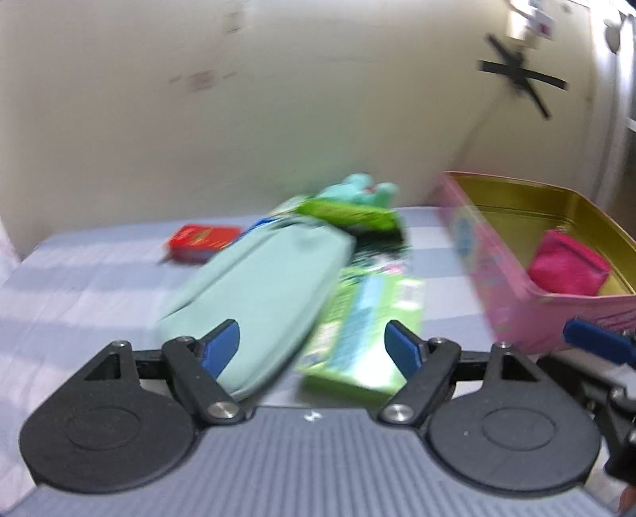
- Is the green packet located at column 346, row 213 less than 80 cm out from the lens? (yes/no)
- yes
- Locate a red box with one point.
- column 203, row 241
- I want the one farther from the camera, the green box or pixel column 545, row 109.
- pixel column 545, row 109
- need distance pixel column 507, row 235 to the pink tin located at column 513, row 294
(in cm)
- 21.0 cm
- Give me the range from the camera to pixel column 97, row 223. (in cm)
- 43.1 cm
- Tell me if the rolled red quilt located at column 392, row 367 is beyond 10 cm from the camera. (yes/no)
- no rolled red quilt visible
